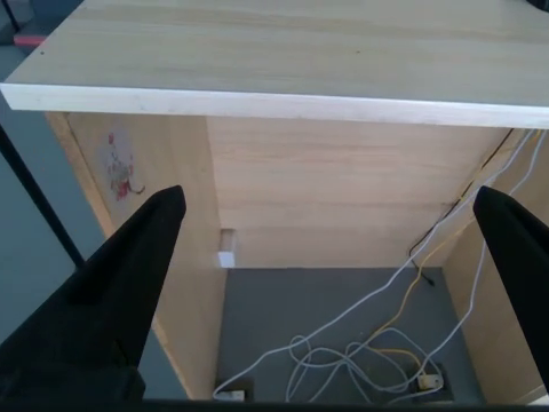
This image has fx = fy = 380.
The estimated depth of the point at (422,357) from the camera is 42 in.
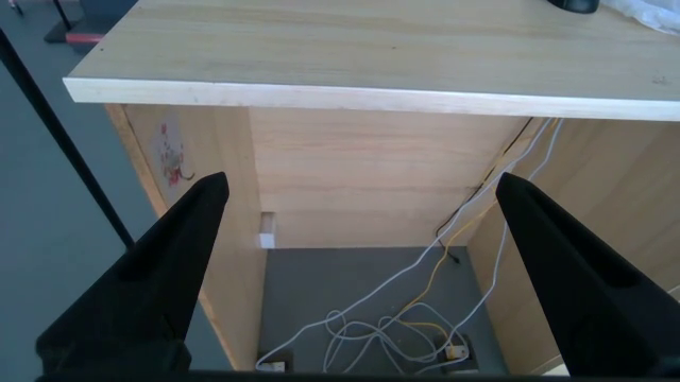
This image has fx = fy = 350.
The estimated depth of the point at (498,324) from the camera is 43 in.
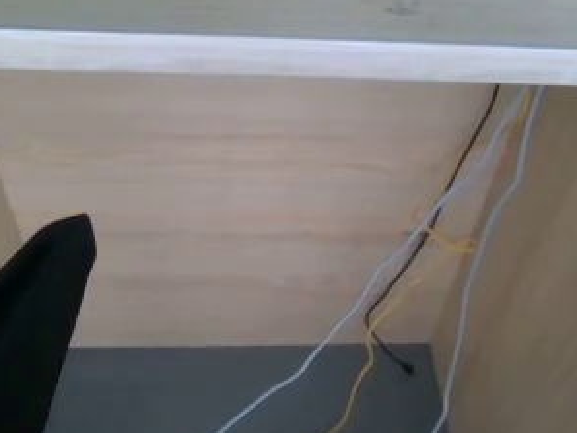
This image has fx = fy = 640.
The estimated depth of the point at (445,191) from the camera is 39 in.
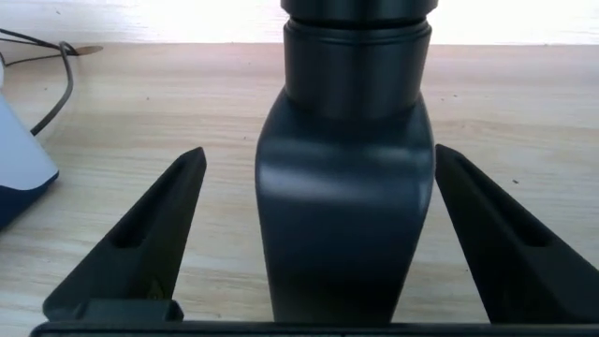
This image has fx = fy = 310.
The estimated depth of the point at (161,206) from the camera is 4 in.
